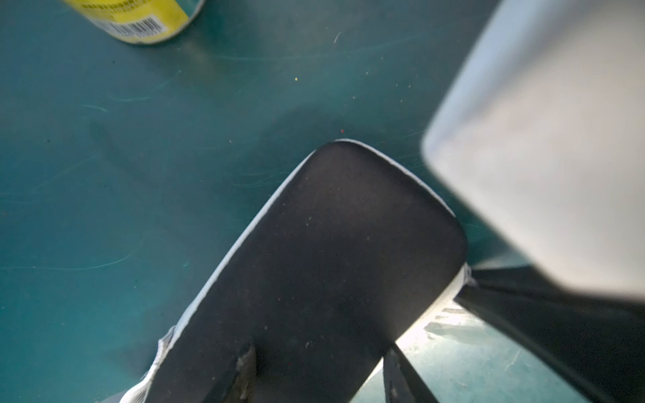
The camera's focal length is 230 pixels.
Query: From the point of view of a person staring straight into this camera, is the round can near (140, 17) toward their right or left?
Result: right
Query: To tow the round can near (140, 17) toward the nearer side edge of the picture, do you pull it left?
Result: yes
